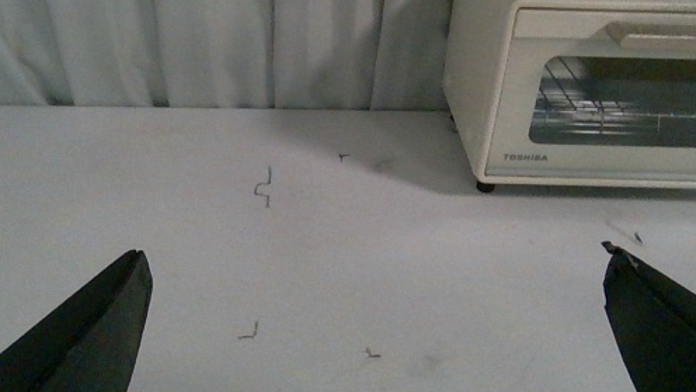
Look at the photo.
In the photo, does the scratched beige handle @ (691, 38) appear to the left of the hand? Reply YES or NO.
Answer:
NO
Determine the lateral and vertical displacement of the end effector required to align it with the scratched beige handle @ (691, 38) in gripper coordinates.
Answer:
The sideways and vertical offset from the gripper's axis to the scratched beige handle @ (691, 38) is 27.7 centimetres right and 7.6 centimetres down.
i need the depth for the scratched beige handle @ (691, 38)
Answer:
Measured from the camera, the scratched beige handle @ (691, 38) is 42.2 centimetres away.
